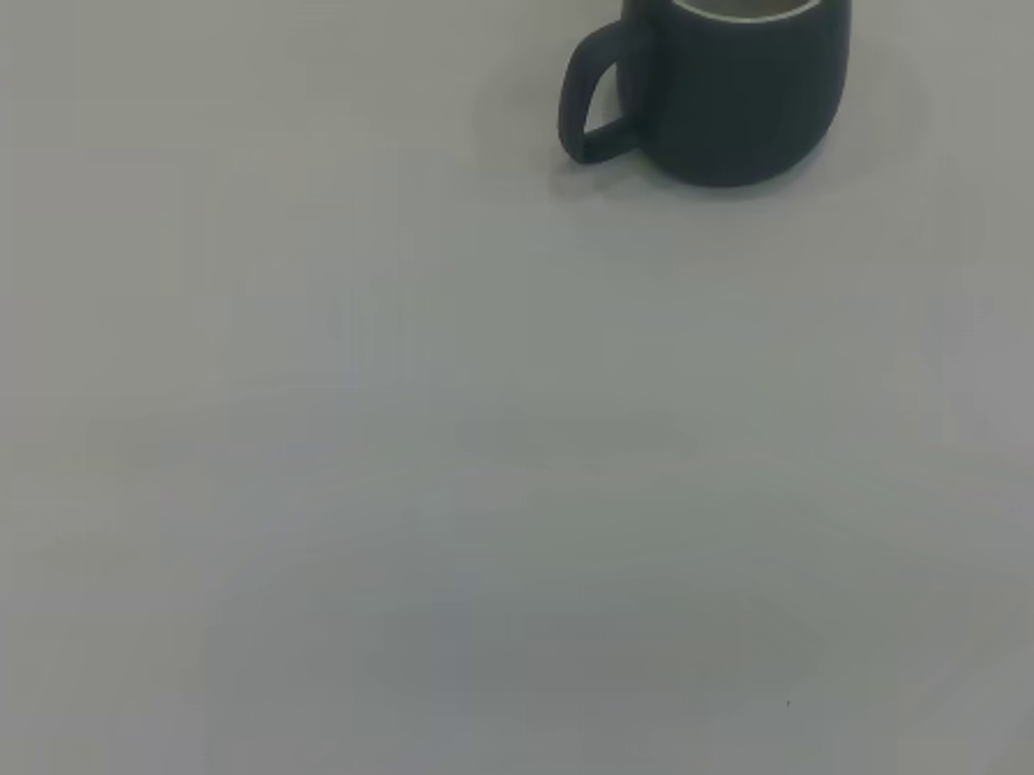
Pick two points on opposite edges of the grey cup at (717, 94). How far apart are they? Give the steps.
True size ~ 11.5 cm
Opposite edges: (559, 94), (841, 94)
Size in pixels = 841 - 559 = 282 px
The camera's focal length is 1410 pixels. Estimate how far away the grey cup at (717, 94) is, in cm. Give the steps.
Distance from the camera = focal length * true size / size in pixels = 1410 * 11.5 / 282 = 57.5 cm
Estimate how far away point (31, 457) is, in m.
0.542
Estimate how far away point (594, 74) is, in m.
0.559
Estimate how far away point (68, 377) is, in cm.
55.6
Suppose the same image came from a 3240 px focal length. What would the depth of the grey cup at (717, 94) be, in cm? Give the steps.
Distance from the camera = focal length * true size / size in pixels = 3240 * 11.5 / 282 = 132.1 cm
